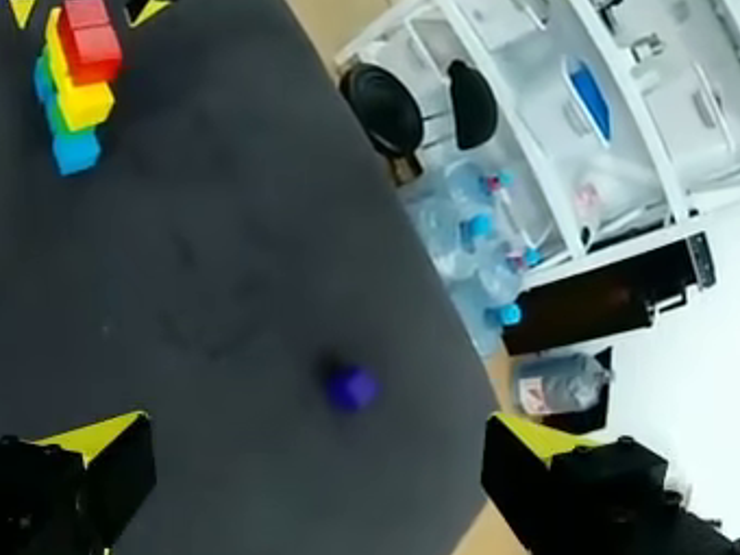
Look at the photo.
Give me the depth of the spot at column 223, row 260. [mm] 391
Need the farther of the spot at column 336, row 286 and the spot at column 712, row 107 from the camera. spot at column 712, row 107
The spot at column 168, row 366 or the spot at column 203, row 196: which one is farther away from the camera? spot at column 203, row 196
